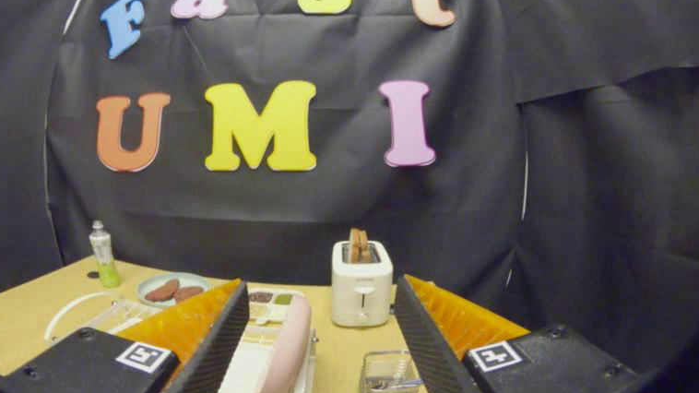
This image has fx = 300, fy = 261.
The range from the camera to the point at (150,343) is 0.073 m.
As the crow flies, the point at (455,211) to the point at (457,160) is 0.189 m.
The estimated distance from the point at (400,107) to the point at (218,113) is 0.563 m.
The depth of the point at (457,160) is 0.904 m.
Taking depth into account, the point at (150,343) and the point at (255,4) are 1.099 m apart.
